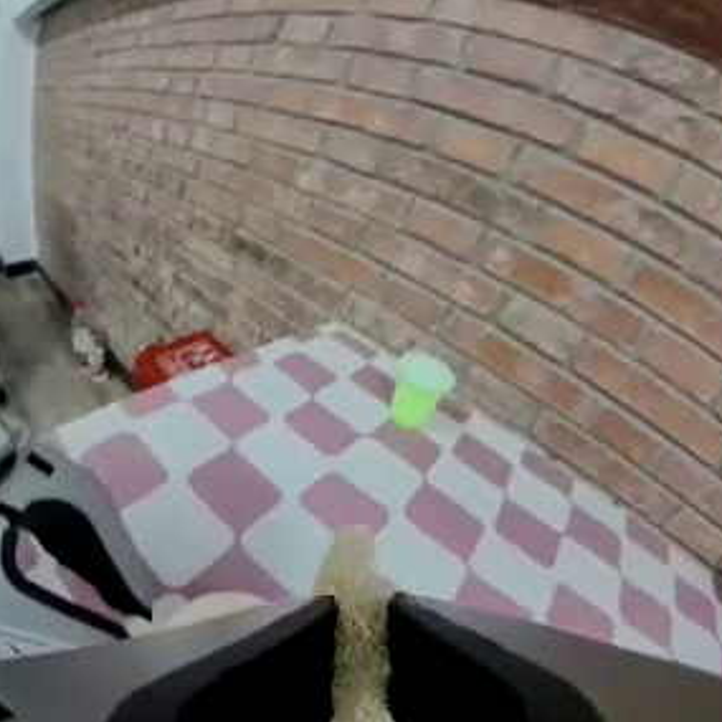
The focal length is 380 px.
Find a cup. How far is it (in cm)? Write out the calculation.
Position in the image: (424, 378)
Edges: (394, 416), (435, 361)
Span in the image = sqrt((435 - 394)**2 + (416 - 361)**2) = 69 px
Physical span ~ 8.8 cm
Distance = focal length * physical span / span in the image = 380 * 8.8 / 69 = 48.5 cm
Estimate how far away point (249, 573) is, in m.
0.305
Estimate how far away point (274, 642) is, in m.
0.077
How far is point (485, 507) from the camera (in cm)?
43.3
